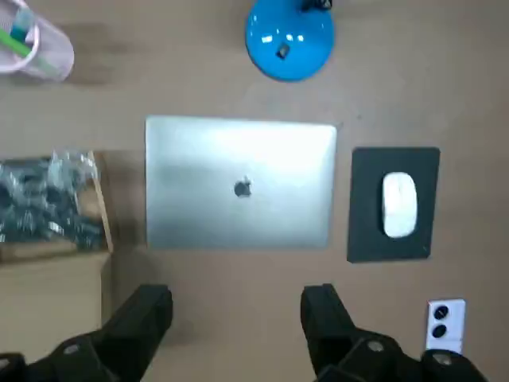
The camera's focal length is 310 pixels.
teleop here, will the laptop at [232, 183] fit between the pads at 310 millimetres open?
Yep
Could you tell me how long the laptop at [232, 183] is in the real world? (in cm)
Roughly 30.7 centimetres
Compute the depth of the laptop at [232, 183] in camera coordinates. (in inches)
Roughly 19.8 inches
